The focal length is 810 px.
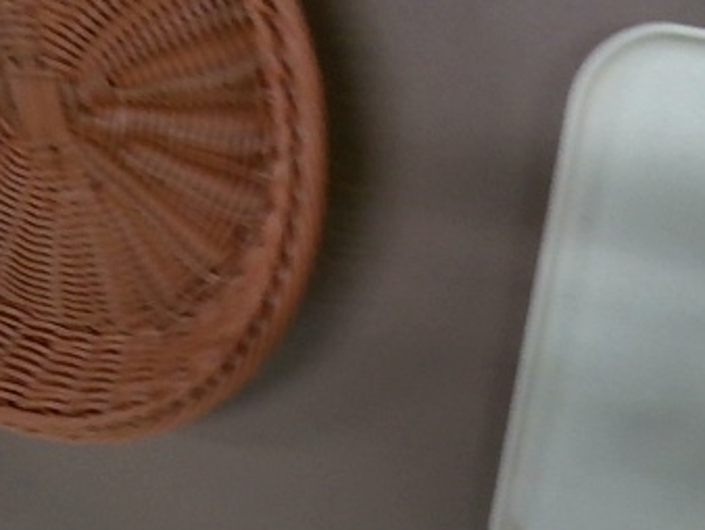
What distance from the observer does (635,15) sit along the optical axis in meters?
0.30

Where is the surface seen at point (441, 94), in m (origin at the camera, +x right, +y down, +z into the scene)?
(0.037, -0.069, 0.336)

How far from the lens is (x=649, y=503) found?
352 mm

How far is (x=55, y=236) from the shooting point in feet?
1.36

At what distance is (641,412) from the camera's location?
34.1 centimetres

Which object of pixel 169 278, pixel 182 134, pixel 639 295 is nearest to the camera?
pixel 639 295

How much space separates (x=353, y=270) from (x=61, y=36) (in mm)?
158

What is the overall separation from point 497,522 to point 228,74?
0.24m

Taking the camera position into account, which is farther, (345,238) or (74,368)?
(74,368)

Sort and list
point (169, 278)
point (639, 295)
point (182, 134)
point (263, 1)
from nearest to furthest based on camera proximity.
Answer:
point (263, 1) → point (639, 295) → point (182, 134) → point (169, 278)

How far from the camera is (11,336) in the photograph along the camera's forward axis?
0.43 m

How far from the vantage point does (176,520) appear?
45.9 cm

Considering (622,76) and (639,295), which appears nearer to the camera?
(622,76)

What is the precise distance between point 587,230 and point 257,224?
0.467 ft

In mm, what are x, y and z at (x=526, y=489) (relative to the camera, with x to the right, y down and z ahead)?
(83, 107, 373)

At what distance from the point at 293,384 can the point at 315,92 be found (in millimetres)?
160

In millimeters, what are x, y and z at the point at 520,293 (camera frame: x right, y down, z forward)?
(73, 12, 348)

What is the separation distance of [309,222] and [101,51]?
131 millimetres

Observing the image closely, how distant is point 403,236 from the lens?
1.181ft

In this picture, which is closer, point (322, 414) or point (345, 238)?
point (345, 238)

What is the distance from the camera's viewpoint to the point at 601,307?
0.34 m

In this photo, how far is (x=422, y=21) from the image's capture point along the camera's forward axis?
0.33 meters

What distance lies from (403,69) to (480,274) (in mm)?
91
